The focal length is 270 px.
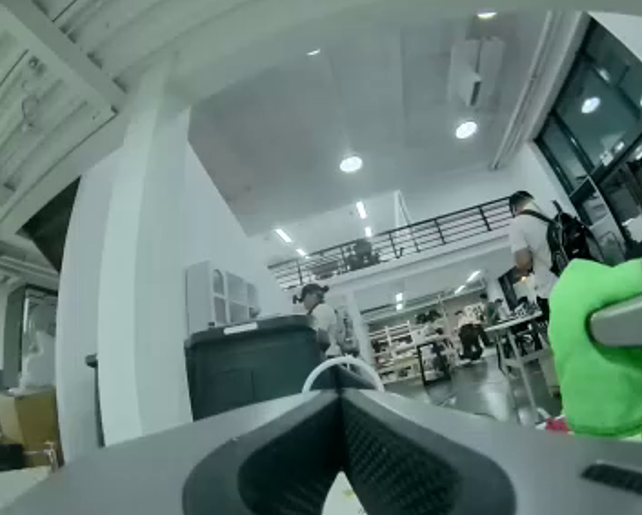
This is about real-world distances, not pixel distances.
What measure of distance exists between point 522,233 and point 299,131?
4.379 meters

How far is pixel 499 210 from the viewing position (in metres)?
5.730

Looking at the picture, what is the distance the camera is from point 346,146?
5.348m

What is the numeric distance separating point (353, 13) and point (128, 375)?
5.983ft

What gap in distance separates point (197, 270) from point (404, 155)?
510.9 centimetres

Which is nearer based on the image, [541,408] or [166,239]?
[166,239]

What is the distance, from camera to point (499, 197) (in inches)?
228.98

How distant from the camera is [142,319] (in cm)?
81.8

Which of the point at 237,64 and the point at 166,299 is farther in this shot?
the point at 237,64

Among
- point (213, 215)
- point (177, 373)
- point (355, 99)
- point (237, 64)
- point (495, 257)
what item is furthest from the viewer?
point (495, 257)

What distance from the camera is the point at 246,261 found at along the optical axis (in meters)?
3.507

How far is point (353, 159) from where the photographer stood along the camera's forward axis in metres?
5.560

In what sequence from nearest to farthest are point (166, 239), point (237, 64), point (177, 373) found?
point (177, 373) < point (166, 239) < point (237, 64)

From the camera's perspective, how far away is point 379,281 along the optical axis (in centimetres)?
605.8

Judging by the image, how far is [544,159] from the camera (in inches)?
184.55

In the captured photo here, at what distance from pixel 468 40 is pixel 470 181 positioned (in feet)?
11.536

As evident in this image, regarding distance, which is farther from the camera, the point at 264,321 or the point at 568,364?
the point at 264,321

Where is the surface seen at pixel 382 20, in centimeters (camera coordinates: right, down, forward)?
(30.9, -124.8, 115.1)

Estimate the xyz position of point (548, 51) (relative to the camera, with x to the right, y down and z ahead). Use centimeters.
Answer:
(367.5, -341.3, 299.3)

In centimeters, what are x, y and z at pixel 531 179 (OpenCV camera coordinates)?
(471.7, -178.0, 504.9)

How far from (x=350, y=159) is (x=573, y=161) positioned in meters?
4.604

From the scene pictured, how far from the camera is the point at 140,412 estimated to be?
0.681 m

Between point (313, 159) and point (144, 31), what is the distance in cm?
456.8
